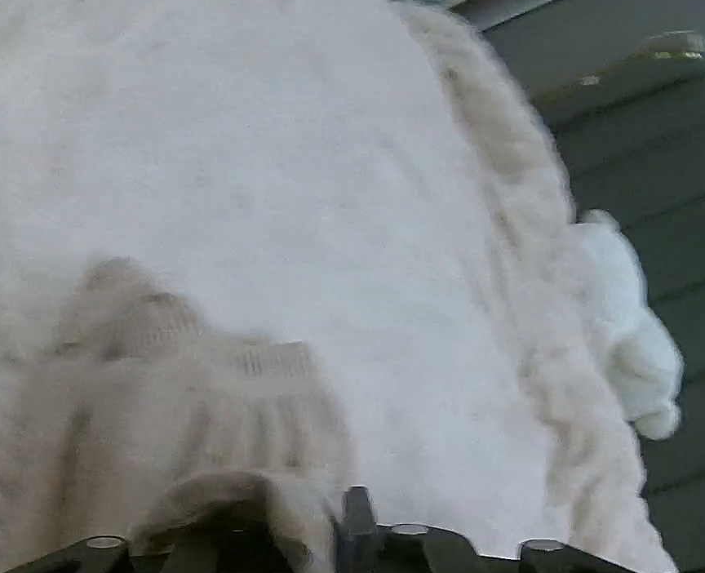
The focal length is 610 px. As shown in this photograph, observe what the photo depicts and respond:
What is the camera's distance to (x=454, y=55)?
116.1 cm

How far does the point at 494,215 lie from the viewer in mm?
928

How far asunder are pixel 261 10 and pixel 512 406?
0.49 m

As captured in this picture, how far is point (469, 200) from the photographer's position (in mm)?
827

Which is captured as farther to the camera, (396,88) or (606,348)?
(606,348)

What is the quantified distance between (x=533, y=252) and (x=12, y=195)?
889 millimetres

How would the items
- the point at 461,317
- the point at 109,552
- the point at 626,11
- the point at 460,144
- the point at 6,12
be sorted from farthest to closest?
the point at 626,11
the point at 460,144
the point at 461,317
the point at 6,12
the point at 109,552

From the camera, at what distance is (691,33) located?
141.2 cm

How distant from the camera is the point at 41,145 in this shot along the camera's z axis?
19.0 cm

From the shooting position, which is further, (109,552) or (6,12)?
(6,12)

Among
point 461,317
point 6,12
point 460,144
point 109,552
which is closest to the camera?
point 109,552

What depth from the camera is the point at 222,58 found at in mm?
348

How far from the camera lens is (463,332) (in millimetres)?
587

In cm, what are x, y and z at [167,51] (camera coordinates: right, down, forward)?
(-9.4, -12.4, 29.2)

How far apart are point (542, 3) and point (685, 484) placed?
1546mm

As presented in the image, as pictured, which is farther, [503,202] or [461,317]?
[503,202]

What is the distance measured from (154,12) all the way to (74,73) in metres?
0.10

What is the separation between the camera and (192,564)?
0.08m

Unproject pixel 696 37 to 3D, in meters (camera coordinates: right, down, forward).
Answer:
(0.932, -0.705, 1.377)

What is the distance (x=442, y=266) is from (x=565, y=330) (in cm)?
40.2

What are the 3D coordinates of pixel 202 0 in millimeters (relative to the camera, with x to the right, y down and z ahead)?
(-94, -188, 358)

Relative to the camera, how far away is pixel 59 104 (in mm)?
205

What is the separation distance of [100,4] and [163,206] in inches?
4.55
